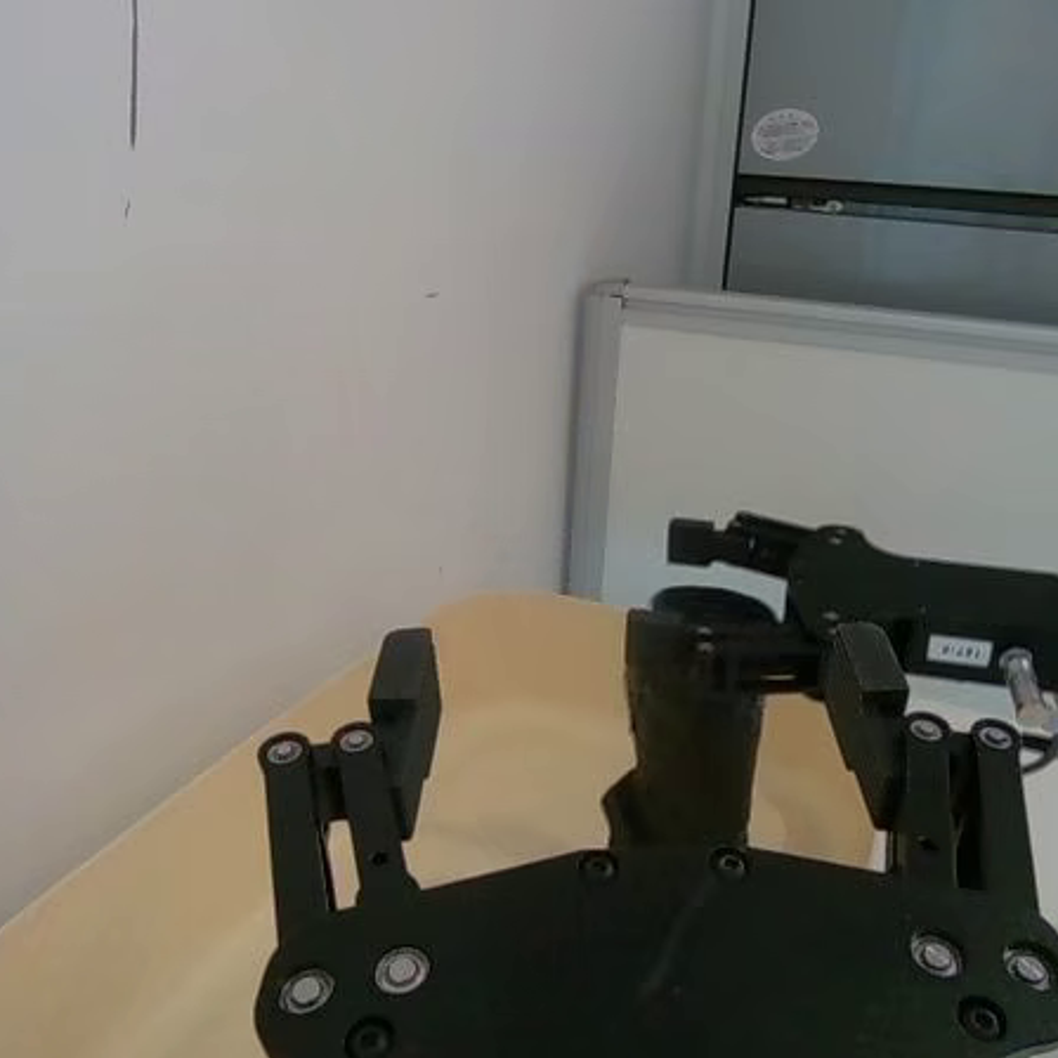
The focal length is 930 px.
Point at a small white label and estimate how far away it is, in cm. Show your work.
Pixel: (787, 131)
Opposite edges: (752, 135), (818, 135)
Size in the image = 818 - 752 = 66 px
Real size ≈ 7.0 cm
Distance = focal length × real size / size in the image = 930 × 7.0 / 66 = 98.6 cm
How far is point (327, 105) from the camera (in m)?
0.453
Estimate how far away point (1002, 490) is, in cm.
71.1
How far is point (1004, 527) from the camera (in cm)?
72.0
